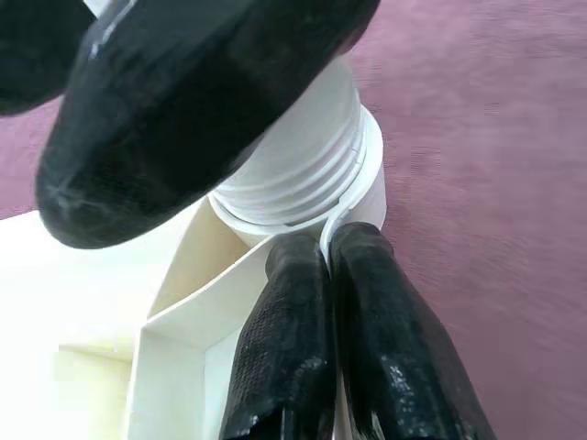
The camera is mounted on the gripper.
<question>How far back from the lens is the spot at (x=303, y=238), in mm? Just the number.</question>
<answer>90</answer>
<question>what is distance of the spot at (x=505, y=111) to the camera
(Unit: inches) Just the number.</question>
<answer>7.8</answer>
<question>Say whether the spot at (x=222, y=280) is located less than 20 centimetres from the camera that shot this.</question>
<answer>yes</answer>
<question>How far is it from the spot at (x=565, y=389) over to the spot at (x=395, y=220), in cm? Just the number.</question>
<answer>9.2</answer>
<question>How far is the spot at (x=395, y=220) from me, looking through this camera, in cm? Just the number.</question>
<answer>18.3</answer>
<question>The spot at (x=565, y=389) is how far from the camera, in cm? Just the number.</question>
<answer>13.0</answer>
